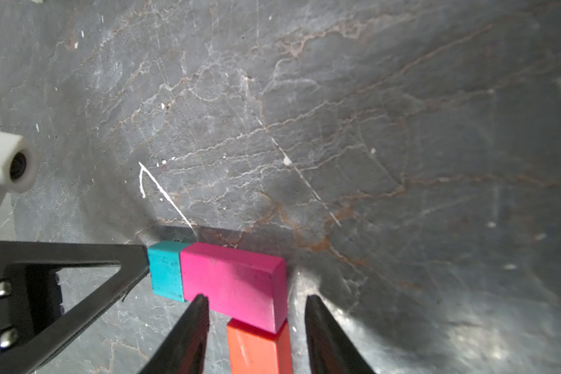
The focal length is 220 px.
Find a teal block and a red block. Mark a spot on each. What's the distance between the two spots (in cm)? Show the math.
Teal block: pixel (166, 270), depth ≈ 13.5 cm
Red block: pixel (259, 349), depth ≈ 10.5 cm
Difference in the image plane ≈ 6.2 cm
Depth difference = 13.5 - 10.5 = 3.0 cm
Distance = √(difference in the image plane² + depth difference²) = √(6.2² + 3.0²) = 6.9 cm
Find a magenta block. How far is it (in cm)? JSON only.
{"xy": [231, 281], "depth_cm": 11.0}
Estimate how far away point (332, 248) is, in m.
0.10
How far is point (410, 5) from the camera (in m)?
0.08
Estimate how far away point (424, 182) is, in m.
0.08
